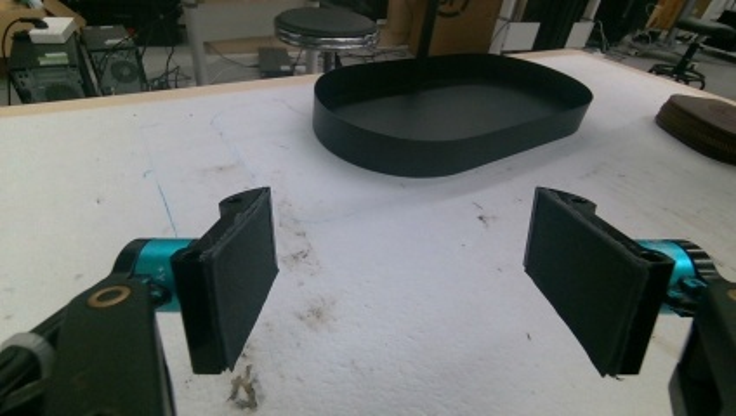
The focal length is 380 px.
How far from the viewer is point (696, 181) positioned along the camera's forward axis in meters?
0.316

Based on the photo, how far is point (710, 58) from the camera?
340.2 centimetres

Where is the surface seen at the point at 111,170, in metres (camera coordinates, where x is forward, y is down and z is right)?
(0.246, -0.025, -0.168)

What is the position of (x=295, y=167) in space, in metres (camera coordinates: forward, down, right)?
(0.271, -0.029, -0.052)

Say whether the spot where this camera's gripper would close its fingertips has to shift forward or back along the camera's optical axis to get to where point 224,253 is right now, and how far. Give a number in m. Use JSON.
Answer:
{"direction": "back", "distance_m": 0.042}

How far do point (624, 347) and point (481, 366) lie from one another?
9.8 cm

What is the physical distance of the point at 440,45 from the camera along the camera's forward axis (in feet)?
7.915

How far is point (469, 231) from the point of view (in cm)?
23.4

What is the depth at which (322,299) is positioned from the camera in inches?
7.18

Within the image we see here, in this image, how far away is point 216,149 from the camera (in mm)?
279

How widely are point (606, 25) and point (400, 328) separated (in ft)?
12.914

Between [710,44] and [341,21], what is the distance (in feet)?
12.376

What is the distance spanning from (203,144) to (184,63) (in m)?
1.991

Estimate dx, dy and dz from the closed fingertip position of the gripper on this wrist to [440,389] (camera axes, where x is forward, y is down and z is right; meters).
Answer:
(0.039, 0.066, 0.020)

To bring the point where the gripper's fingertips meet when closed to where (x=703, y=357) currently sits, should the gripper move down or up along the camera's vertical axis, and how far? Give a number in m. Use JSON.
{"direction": "down", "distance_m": 0.018}

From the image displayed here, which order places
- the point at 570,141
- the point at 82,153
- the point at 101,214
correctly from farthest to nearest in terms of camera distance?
the point at 570,141 → the point at 82,153 → the point at 101,214

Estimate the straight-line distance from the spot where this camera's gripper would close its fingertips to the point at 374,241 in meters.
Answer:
0.105

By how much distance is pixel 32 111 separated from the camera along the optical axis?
297mm

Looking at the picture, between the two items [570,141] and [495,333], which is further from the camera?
[570,141]

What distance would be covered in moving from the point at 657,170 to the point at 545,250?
0.992 ft

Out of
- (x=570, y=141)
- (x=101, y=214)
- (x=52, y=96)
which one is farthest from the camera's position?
(x=52, y=96)

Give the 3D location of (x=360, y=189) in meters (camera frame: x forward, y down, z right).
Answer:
(0.256, -0.013, -0.005)

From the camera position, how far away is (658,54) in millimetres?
3165

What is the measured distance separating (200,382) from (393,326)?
0.083 metres

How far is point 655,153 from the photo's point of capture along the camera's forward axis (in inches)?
13.80

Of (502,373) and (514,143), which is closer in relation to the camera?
(502,373)

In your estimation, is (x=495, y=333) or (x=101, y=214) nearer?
(x=495, y=333)
